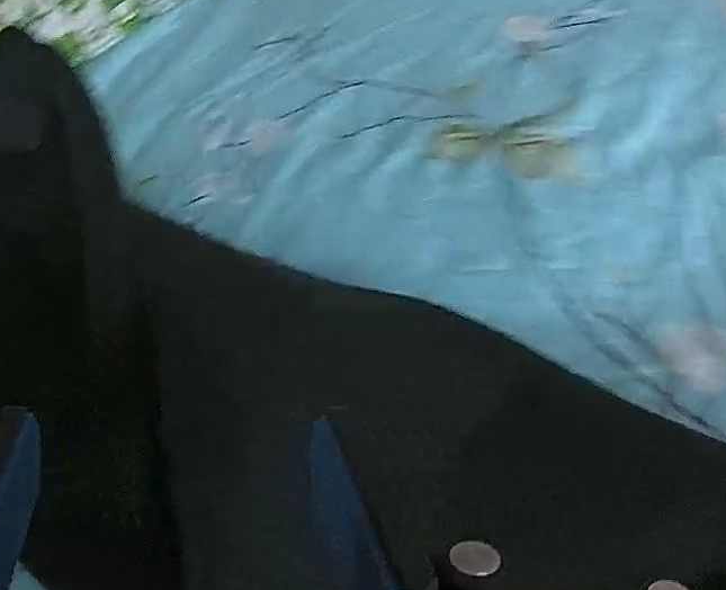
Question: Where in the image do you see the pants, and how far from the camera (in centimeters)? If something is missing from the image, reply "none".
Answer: 406,404, 21.5 centimeters

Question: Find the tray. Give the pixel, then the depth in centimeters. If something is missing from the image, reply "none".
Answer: none

